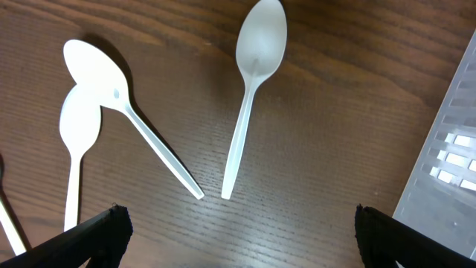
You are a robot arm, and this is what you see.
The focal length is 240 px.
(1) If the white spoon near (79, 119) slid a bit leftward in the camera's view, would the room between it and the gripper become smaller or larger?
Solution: larger
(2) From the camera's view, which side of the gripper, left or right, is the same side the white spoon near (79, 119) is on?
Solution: left
